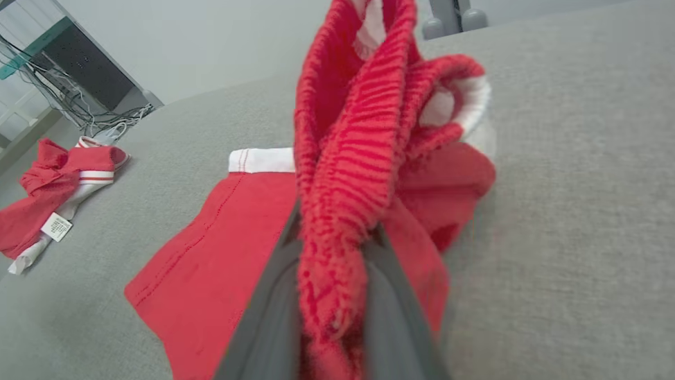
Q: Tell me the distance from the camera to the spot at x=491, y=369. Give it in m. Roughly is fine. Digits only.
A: 0.14
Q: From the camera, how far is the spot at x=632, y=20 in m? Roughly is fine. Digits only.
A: 0.23
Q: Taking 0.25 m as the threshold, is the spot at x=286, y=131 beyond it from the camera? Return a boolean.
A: True
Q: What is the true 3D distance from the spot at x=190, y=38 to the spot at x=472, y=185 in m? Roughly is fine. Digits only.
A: 0.88
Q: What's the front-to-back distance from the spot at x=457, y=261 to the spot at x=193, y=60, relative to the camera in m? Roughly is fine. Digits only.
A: 0.72
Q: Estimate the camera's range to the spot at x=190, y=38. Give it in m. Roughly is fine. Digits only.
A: 0.82
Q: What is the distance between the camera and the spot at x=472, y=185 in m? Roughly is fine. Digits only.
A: 0.16
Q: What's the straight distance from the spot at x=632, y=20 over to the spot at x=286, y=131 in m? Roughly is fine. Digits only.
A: 0.28
